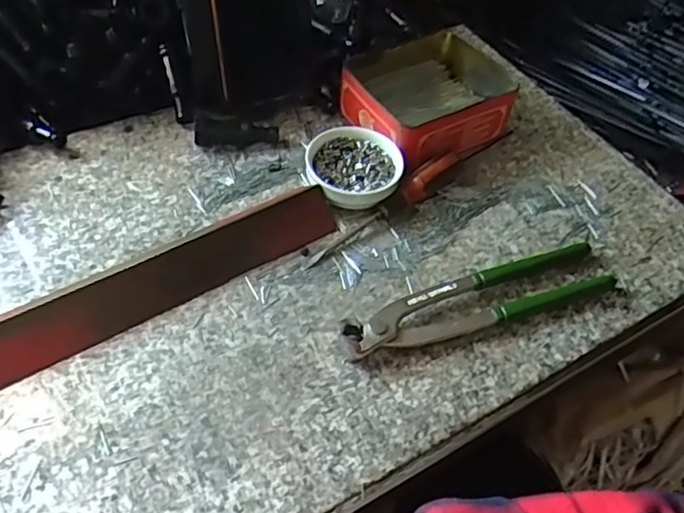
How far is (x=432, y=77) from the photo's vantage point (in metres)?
0.555

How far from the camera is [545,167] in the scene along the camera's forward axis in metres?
0.511

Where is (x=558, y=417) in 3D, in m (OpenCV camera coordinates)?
(0.305, 0.227, 0.855)

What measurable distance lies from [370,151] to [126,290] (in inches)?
8.39

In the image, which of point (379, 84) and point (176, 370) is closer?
point (176, 370)

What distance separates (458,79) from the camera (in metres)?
0.562

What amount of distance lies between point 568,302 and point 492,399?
0.099 metres

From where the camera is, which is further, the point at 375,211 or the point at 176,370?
the point at 375,211

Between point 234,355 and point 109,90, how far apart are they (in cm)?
24.9

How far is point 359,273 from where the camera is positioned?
0.423m

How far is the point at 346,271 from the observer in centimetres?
42.4

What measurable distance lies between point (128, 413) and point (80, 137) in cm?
25.0

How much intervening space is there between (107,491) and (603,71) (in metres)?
0.574

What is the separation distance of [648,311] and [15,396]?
41.1 centimetres

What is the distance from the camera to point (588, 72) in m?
0.623

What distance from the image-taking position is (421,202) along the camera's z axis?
467 millimetres

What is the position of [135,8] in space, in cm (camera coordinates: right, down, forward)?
(-16.9, -20.3, 49.6)

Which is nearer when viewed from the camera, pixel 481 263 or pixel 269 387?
pixel 269 387

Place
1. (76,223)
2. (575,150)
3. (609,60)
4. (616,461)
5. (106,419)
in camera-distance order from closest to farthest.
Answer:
1. (106,419)
2. (76,223)
3. (575,150)
4. (609,60)
5. (616,461)

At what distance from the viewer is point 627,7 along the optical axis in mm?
620

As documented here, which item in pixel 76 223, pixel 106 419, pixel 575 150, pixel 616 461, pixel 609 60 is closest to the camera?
pixel 106 419

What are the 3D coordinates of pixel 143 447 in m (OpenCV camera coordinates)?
(-0.110, 0.106, 0.336)

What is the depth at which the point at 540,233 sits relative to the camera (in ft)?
1.521
